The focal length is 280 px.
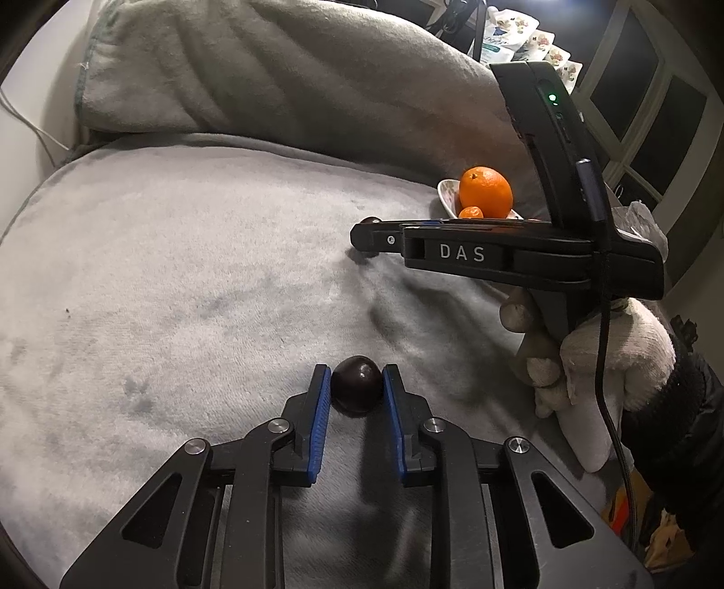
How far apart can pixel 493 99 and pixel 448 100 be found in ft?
0.24

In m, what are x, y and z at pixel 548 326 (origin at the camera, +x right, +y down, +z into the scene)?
(0.101, 0.014, 0.122)

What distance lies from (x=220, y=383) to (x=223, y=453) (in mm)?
50

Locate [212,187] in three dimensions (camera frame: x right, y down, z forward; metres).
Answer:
(-0.122, -0.095, 0.199)

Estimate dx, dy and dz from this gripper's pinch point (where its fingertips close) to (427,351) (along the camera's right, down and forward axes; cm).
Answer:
(4.3, -0.4, 3.3)

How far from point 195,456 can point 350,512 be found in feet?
0.23

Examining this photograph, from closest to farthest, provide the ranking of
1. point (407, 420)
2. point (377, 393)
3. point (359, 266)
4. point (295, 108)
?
point (407, 420), point (377, 393), point (359, 266), point (295, 108)

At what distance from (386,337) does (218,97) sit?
0.958ft

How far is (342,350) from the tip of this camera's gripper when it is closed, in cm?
1.9

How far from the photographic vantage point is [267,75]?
20.0 centimetres

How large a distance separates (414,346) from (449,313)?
0.05 metres

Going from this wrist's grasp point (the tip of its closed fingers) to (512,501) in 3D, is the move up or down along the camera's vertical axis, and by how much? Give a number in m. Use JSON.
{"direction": "down", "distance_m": 0.017}

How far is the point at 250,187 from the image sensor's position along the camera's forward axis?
0.702ft

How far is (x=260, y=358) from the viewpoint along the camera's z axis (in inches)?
4.99

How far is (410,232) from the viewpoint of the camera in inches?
4.62

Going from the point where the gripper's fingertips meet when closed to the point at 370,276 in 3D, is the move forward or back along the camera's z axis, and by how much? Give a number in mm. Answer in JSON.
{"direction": "forward", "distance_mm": 61}

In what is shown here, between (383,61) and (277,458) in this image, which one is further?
(383,61)

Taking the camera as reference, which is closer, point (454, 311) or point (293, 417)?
point (293, 417)

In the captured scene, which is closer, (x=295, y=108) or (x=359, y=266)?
(x=359, y=266)

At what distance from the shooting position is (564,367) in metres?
0.11

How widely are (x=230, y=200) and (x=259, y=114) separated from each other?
0.13 meters

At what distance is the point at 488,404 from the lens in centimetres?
14.9

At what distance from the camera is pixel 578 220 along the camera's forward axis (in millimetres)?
80

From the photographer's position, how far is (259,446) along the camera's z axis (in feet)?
0.22

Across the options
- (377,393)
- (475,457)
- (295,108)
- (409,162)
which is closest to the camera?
(475,457)

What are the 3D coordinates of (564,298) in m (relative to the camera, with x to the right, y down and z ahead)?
(0.095, -0.001, 0.102)

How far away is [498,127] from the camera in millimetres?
285
